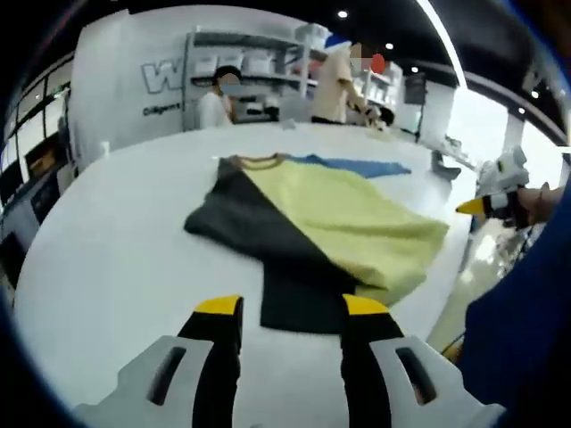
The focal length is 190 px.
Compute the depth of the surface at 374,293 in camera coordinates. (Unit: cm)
16.2
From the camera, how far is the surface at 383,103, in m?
3.413
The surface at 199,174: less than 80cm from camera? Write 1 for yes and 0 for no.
1
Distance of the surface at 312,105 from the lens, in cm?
144.2
